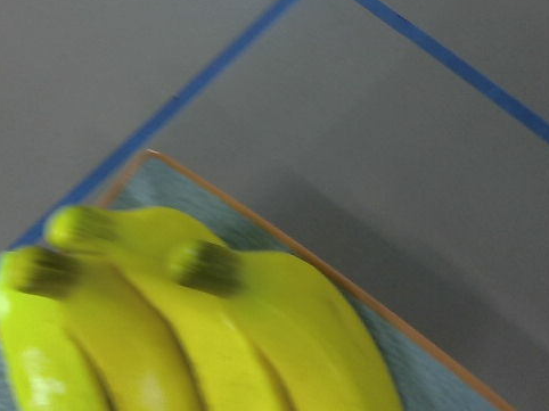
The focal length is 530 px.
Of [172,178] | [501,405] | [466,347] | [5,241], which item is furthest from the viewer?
[5,241]

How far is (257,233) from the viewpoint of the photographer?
251 mm

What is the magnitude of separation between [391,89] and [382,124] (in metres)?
0.025

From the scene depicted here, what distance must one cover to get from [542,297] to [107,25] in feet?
1.048

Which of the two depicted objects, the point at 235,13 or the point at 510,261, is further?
the point at 235,13

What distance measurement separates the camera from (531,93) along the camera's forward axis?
32.8cm

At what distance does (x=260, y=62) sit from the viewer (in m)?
0.342

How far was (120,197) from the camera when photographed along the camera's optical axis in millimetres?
259

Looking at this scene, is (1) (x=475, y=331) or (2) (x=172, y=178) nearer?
(2) (x=172, y=178)

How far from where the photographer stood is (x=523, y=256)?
30.3cm

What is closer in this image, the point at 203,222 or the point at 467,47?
the point at 203,222

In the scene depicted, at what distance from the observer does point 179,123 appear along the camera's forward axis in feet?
1.095

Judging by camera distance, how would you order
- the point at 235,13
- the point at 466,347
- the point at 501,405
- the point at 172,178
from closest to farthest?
the point at 501,405
the point at 172,178
the point at 466,347
the point at 235,13

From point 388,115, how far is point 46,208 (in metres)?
0.220

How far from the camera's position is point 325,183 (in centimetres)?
31.9

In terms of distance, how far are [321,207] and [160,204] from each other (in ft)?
0.334

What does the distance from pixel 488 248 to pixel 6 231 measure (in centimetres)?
28.6

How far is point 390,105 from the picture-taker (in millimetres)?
330

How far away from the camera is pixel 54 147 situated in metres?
0.333

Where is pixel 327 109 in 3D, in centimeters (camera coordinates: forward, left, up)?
(33.1, -3.3, 6.0)

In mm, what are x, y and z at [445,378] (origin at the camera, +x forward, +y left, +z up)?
(232, -73, -74)

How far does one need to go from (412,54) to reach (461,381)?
0.666 ft

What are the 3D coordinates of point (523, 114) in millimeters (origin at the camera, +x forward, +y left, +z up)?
(324, -150, 55)
